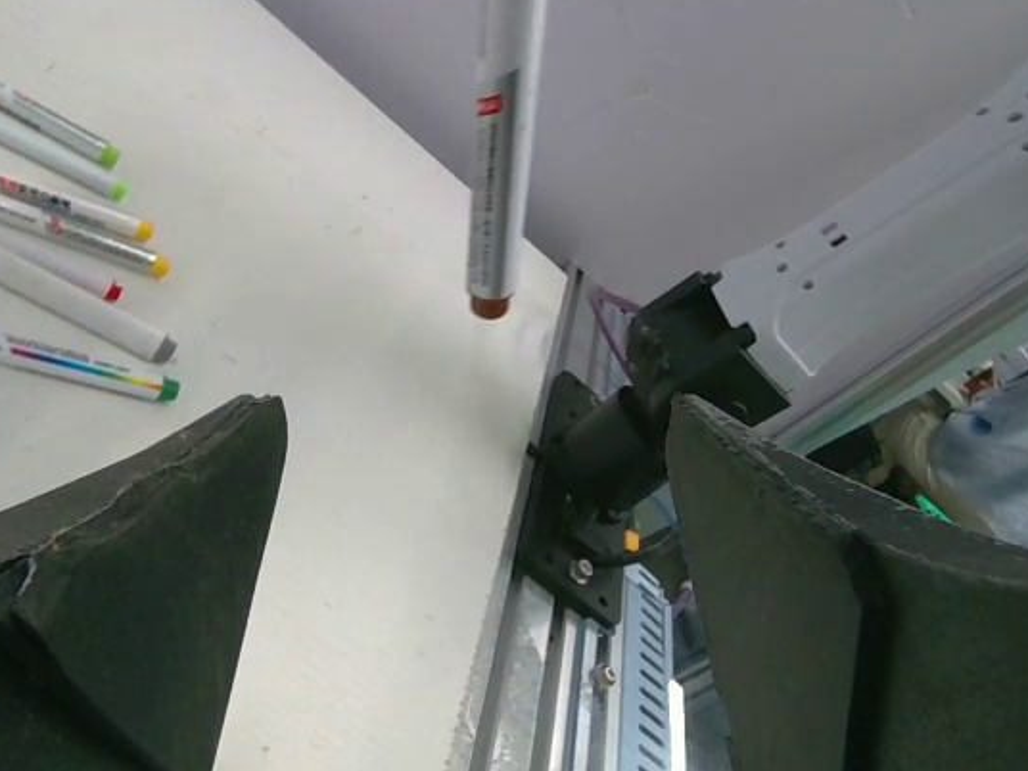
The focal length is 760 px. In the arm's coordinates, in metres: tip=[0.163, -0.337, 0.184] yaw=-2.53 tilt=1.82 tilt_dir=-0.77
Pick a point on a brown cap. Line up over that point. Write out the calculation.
Brown cap: pixel (490, 309)
Where the gripper would land: (129, 751)
Offset right in the picture ~ -0.004 m
Offset up in the picture ~ 0.021 m
Picture right, in the arm's axes = (cos(yaw), sin(yaw)) = (cos(-2.53), sin(-2.53)) = (-0.819, -0.574)
Picture up, in the arm's axes = (-sin(yaw), cos(yaw)) = (0.574, -0.819)
Move = offset right * picture right + offset up * picture up = -0.004 * (-0.819, -0.574) + 0.021 * (0.574, -0.819) = (0.015, -0.015) m
Target = tip + move = (0.163, -0.337) + (0.015, -0.015) = (0.178, -0.352) m
Distance to move = sqrt(0.015**2 + (-0.015)**2) = 0.021 m
Lined up before the move (within 0.02 m)? 0.021 >= 0.02, so no
